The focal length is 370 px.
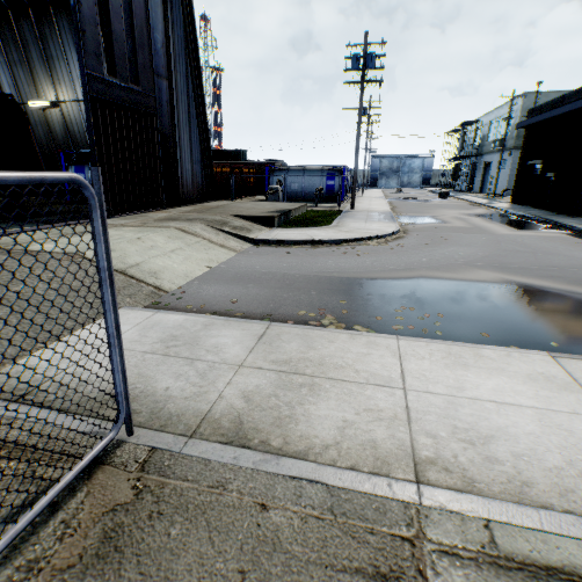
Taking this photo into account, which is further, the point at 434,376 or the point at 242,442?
the point at 434,376

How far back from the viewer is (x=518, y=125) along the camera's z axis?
94.4 ft

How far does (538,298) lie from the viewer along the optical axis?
7.97 m

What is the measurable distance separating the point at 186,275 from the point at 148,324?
3420 millimetres

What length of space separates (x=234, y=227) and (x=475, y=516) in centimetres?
1278

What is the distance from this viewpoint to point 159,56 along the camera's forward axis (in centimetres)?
1726

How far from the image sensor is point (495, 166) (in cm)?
4567

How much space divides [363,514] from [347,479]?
303 mm

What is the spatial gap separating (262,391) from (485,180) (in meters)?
55.2

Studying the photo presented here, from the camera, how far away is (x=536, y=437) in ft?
11.1

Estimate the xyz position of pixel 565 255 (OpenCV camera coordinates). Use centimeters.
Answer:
(860, -110, 1240)

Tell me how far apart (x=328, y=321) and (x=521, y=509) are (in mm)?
3971

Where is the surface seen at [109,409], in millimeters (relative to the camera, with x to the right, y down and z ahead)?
(-1768, 1157, 3460)

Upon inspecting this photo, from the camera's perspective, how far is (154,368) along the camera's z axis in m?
4.26

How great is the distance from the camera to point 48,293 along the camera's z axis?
5.95m

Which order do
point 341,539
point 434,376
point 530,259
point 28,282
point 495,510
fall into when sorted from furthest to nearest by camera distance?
1. point 530,259
2. point 28,282
3. point 434,376
4. point 495,510
5. point 341,539

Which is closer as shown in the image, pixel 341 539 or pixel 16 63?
pixel 341 539

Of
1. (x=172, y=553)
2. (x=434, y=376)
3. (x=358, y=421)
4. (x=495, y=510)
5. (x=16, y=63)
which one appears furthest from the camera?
(x=16, y=63)

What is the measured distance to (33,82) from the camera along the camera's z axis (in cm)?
2274

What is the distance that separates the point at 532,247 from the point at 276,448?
1393 cm

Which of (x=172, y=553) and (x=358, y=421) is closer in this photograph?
(x=172, y=553)

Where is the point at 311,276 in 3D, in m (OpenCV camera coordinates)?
(0.47, -0.35, 9.22)

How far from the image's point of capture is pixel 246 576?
6.77 feet
